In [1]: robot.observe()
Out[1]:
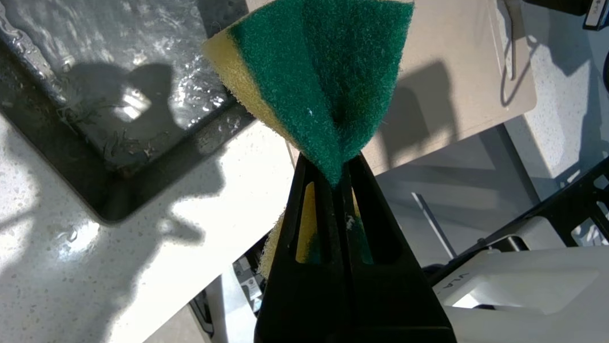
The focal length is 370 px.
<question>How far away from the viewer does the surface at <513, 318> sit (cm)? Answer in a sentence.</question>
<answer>It's roughly 29.3 cm from the lens.</answer>
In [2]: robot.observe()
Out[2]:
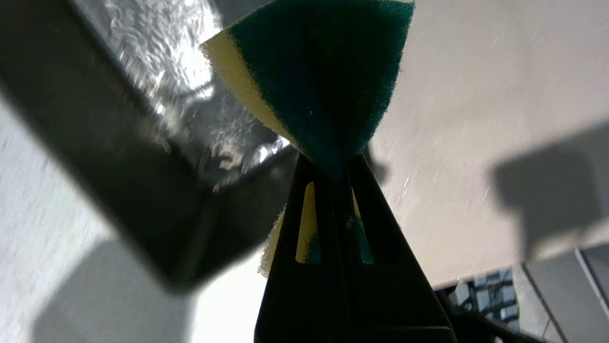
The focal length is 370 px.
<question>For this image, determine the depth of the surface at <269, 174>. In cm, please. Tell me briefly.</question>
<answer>Somewhere near 40.9 cm.</answer>
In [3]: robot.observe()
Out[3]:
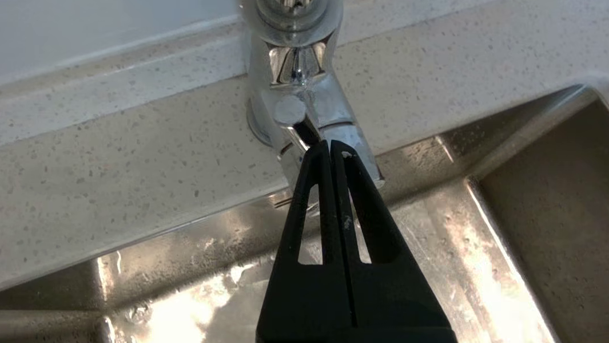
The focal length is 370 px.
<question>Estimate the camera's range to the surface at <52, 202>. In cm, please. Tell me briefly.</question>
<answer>22.0 cm or so.</answer>
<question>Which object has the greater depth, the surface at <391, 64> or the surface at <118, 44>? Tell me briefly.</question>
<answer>The surface at <391, 64>.</answer>
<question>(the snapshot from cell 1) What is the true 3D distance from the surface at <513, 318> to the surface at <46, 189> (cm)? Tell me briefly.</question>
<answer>Roughly 39.4 cm in a straight line.</answer>
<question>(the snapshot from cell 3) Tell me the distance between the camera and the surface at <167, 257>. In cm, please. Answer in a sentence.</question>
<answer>It's about 27.6 cm away.</answer>
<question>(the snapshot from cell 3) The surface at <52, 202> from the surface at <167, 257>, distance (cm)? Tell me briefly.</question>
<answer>Roughly 8.7 cm.</answer>
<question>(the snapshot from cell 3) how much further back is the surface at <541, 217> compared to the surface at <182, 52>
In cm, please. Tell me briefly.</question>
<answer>12.7 cm.</answer>
